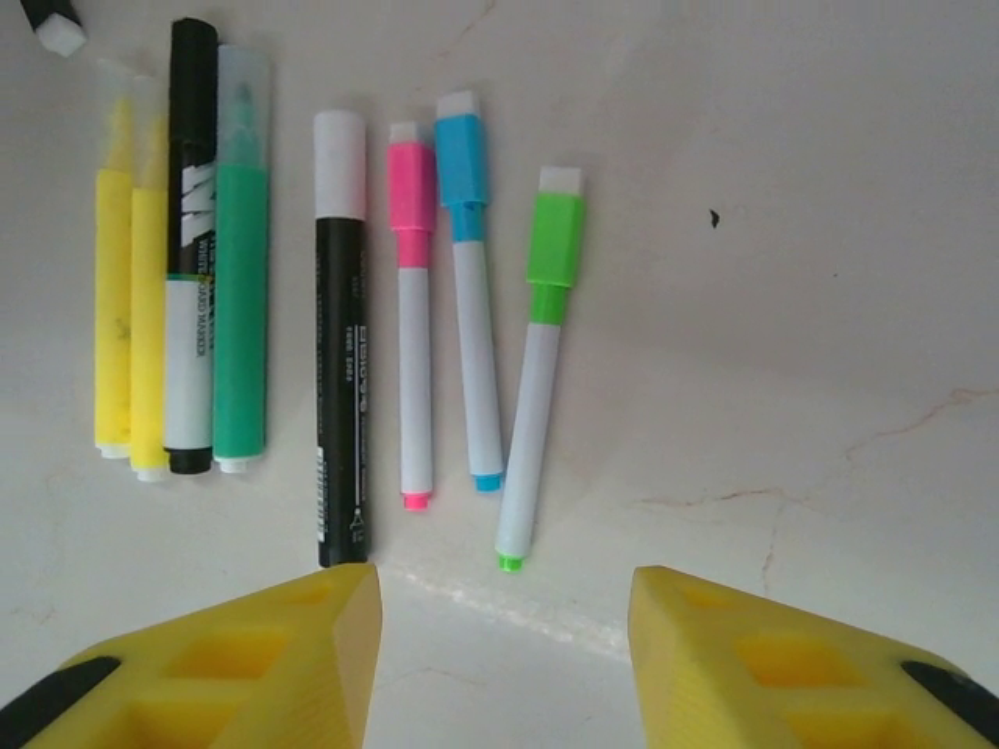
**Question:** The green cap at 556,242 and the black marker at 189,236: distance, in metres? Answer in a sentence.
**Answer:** The distance separating the green cap at 556,242 and the black marker at 189,236 is roughly 0.118 metres.

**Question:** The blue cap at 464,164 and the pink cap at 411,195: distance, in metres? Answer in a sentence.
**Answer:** The distance separating the blue cap at 464,164 and the pink cap at 411,195 is roughly 0.017 metres.

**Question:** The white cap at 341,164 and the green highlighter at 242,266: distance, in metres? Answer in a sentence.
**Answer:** The distance separating the white cap at 341,164 and the green highlighter at 242,266 is roughly 0.046 metres.

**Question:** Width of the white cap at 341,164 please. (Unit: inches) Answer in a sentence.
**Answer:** Width-wise, the white cap at 341,164 comes in at 0.6 inches.

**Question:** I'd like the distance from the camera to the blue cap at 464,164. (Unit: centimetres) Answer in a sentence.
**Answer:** The distance from the camera to the blue cap at 464,164 is 17.0 centimetres.

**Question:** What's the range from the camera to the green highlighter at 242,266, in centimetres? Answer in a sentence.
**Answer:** The green highlighter at 242,266 appears at a camera distance of 19.3 centimetres.

